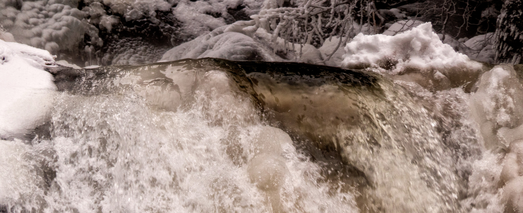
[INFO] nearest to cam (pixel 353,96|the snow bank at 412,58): pixel 353,96
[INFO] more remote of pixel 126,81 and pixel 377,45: pixel 377,45
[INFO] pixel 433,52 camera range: 2.02 metres
